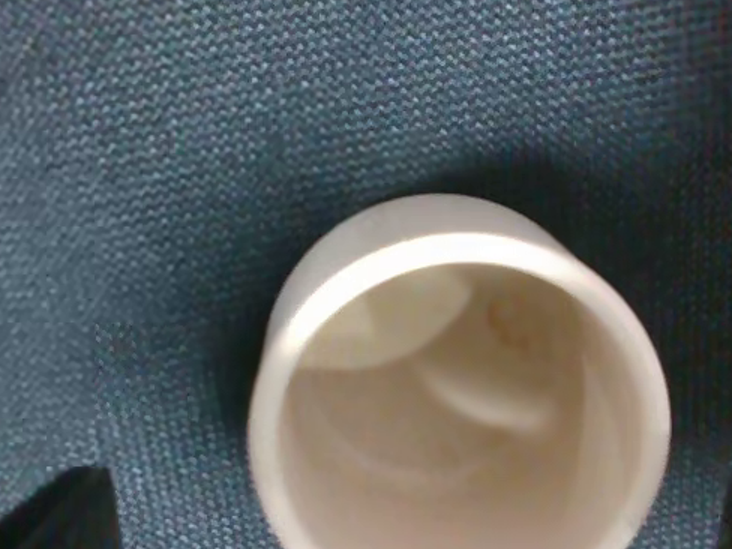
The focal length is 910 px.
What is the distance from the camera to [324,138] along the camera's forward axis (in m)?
0.148

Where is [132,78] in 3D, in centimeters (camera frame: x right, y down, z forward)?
(-3.6, -3.0, 14.4)

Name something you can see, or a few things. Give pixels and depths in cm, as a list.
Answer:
- cup [458,419]: 15.7 cm

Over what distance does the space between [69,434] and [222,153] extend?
0.055 meters

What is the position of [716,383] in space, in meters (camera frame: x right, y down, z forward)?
(0.062, 0.019, 0.159)

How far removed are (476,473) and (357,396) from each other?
24 mm

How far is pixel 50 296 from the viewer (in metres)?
0.152

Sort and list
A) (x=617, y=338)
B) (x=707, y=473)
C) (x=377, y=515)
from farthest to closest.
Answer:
(x=707, y=473) → (x=377, y=515) → (x=617, y=338)

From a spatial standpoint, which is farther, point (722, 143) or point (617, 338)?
point (722, 143)

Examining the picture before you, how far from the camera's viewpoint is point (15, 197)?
0.147 metres

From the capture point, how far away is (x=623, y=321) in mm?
115

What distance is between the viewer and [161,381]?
15.6 centimetres

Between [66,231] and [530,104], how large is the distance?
0.077 meters

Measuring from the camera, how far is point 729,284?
15.5 centimetres

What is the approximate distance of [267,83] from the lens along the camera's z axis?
0.145 meters

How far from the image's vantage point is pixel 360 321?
152 mm

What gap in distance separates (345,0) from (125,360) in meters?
0.069

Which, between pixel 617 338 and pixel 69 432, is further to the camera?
pixel 69 432
